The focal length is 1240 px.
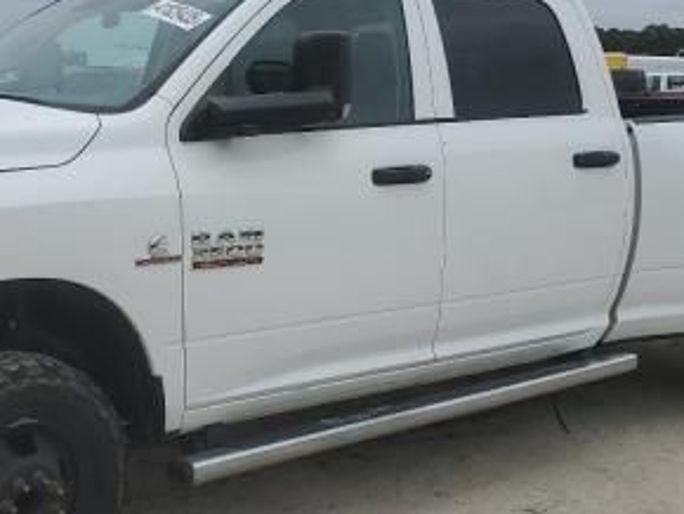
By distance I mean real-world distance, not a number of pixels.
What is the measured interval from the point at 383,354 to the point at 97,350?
1.02 metres

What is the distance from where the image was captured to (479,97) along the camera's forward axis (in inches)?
176

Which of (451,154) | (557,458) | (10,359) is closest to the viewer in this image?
(10,359)

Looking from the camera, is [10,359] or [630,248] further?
[630,248]

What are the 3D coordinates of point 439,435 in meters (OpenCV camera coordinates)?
(0.42, 0.77, 5.37)

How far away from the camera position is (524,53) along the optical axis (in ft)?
15.5

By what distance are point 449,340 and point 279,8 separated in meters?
1.31

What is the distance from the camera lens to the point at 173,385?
359 cm

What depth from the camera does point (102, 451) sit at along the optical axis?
339 cm

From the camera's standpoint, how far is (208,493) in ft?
15.0

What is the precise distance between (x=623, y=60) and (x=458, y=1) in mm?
17071

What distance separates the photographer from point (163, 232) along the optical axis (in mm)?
3477

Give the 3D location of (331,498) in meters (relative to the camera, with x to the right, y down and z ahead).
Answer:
(-0.04, 0.89, 4.54)

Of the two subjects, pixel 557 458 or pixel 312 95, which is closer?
pixel 312 95

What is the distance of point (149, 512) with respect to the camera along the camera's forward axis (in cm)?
436

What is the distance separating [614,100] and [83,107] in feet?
7.44

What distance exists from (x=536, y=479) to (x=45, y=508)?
2.21m

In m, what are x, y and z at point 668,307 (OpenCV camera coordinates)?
(1.33, 0.21, 5.23)

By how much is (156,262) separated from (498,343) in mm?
1585

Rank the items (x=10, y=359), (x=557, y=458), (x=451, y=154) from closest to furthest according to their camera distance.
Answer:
(x=10, y=359) → (x=451, y=154) → (x=557, y=458)

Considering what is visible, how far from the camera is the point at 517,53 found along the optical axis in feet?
15.3

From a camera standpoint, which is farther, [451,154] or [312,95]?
[451,154]

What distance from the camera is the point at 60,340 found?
3.60 metres
